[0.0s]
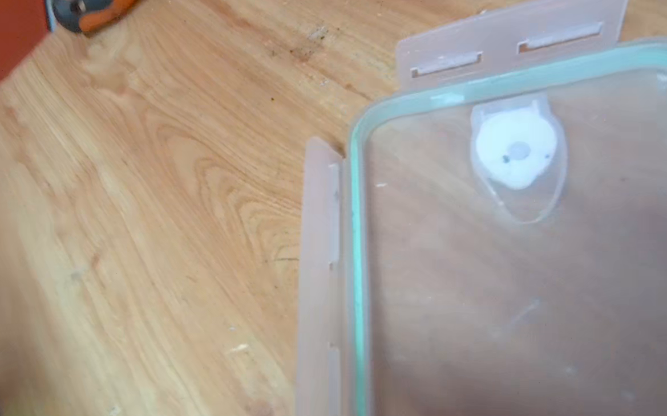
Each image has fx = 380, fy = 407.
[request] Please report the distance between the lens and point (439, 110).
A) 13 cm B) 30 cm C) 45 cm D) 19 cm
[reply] D)
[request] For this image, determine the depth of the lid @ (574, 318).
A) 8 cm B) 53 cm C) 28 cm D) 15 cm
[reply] D)
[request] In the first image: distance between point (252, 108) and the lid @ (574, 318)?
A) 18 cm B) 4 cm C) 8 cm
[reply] A)
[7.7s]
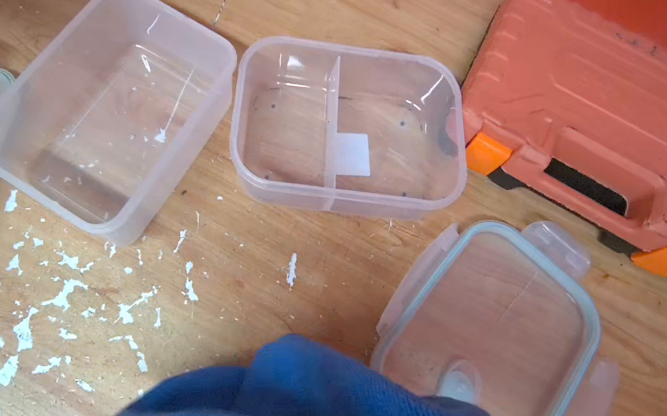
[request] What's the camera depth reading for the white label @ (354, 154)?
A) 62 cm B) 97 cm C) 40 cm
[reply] C)
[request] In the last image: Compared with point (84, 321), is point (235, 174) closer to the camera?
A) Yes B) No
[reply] B)
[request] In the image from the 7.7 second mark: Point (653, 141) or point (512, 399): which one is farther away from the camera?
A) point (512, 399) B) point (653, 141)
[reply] B)
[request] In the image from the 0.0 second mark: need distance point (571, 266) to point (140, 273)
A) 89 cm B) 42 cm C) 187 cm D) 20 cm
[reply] D)
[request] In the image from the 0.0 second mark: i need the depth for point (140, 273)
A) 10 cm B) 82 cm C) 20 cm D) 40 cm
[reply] C)
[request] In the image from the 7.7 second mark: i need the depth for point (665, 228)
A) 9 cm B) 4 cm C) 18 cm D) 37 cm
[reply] D)
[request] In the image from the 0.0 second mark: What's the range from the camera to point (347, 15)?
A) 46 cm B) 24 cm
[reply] B)
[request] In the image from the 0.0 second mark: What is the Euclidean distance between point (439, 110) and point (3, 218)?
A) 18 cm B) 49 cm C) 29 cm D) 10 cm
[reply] C)
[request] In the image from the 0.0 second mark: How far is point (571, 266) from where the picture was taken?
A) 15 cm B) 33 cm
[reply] A)
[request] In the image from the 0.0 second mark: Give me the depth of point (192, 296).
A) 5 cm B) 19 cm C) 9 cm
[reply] B)
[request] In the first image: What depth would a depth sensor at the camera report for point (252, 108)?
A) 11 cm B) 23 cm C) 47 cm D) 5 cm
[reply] B)
